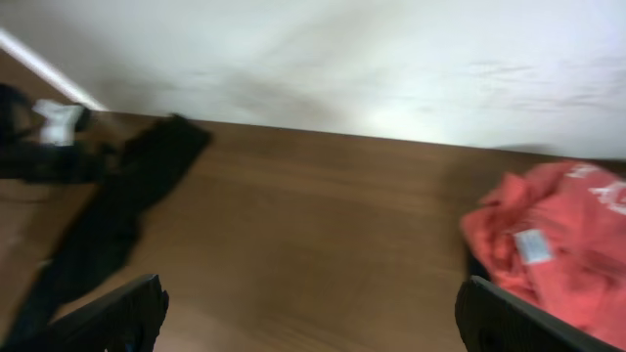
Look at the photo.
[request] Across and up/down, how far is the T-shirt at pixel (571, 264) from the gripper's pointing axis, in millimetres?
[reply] right 284 millimeters, then down 160 millimeters
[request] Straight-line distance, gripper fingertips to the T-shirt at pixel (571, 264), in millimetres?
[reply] 383 millimeters
